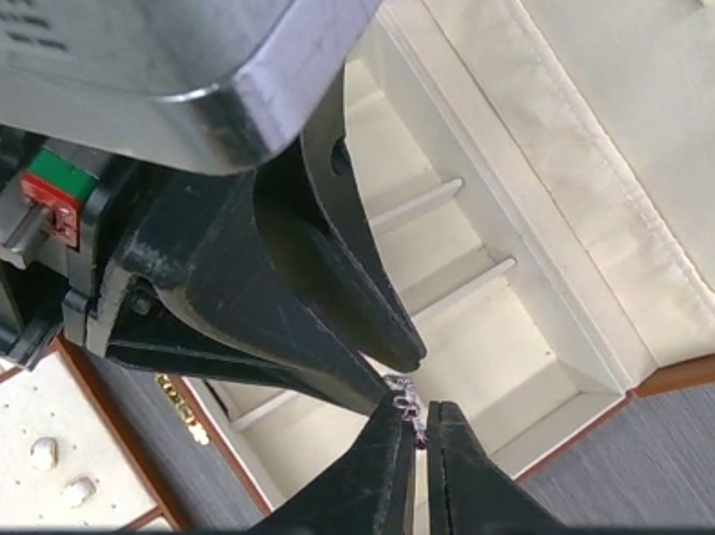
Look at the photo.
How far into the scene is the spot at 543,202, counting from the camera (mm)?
334 millimetres
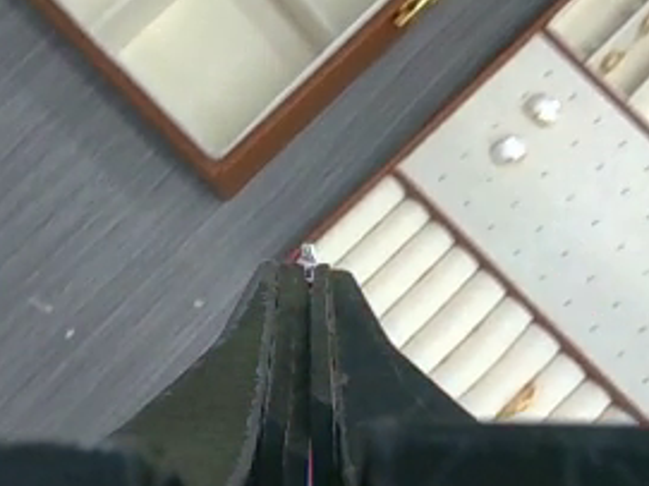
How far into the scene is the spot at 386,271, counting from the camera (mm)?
391 millimetres
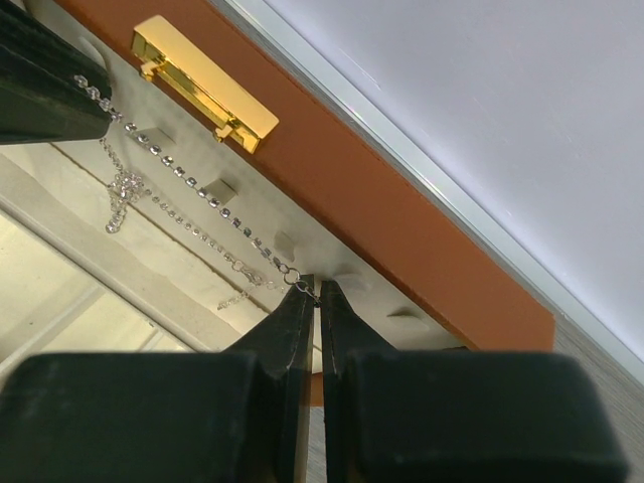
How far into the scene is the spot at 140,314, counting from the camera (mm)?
224 millimetres
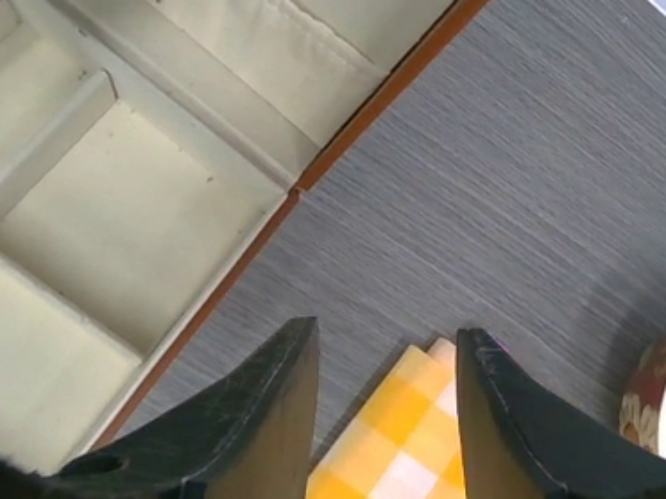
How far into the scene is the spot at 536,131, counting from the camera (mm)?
360 millimetres
